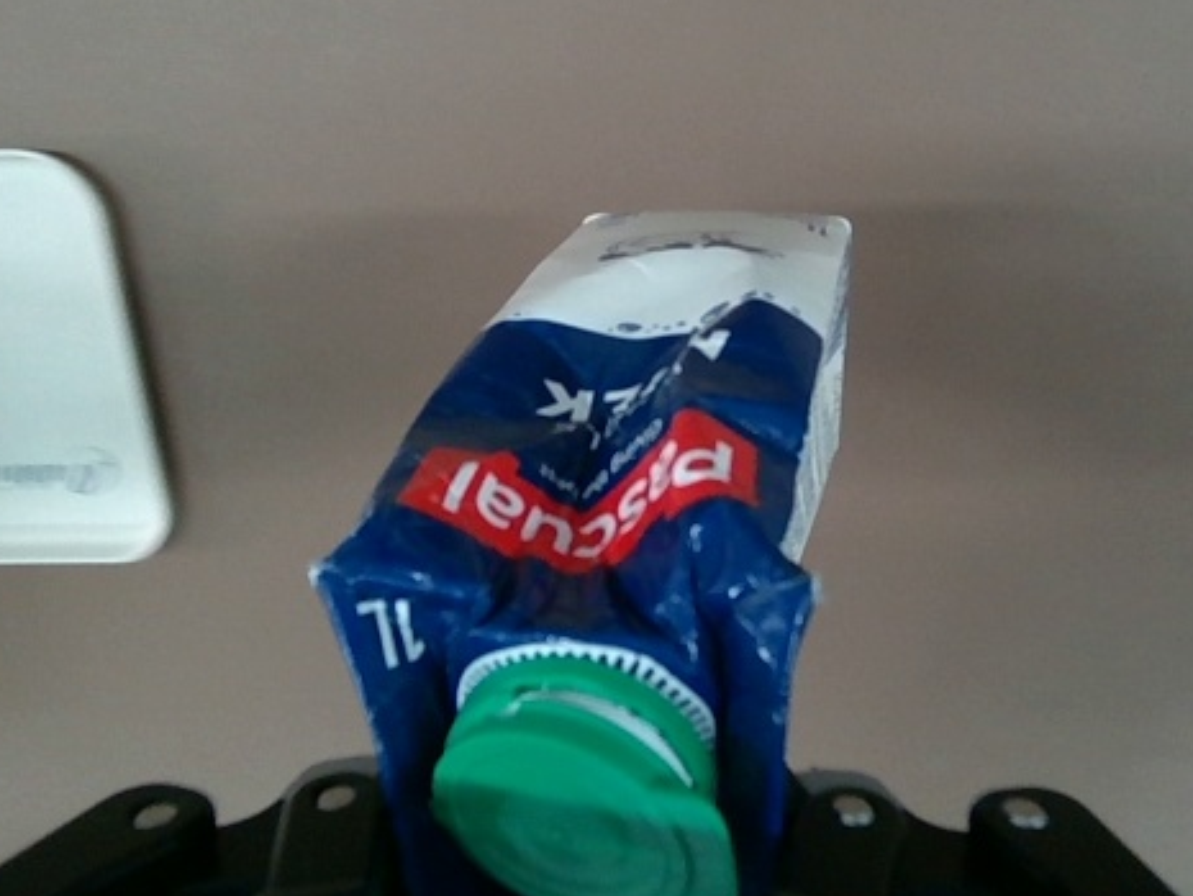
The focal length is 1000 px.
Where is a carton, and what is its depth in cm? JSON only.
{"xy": [606, 489], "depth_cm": 13.0}
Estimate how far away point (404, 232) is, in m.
0.476
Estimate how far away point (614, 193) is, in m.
0.467
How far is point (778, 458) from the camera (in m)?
0.129
